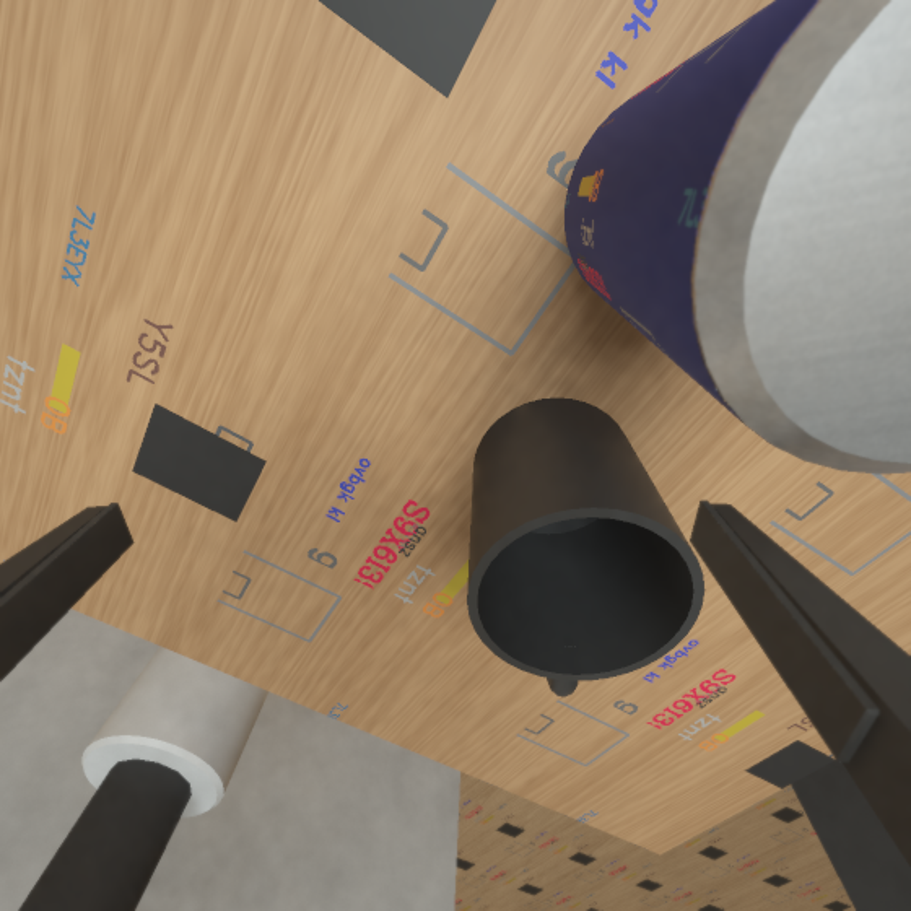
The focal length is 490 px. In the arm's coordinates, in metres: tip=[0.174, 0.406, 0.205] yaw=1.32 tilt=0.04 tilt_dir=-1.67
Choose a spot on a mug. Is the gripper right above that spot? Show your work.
Mug: pixel (575, 568)
Going straight down, the gripper lands at: (449, 349)
Offset right in the picture ~ 0.052 m
Offset up in the picture ~ -0.083 m
Picture right, in the arm's axes = (cos(yaw), sin(yaw)) = (cos(1.32), sin(1.32)) = (0.248, 0.969)
Picture up, in the arm's axes = (-sin(yaw), cos(yaw)) = (-0.969, 0.248)
Move = offset right * picture right + offset up * picture up = 0.052 * (0.248, 0.969) + (-0.083) * (-0.969, 0.248) = (0.093, 0.030) m
Target = tip + move = (0.174, 0.406) + (0.093, 0.030) = (0.267, 0.436) m
Distance to move = sqrt(0.093**2 + 0.030**2) = 0.098 m
Lined up (within 0.02 m)? 0.098 >= 0.02, so no
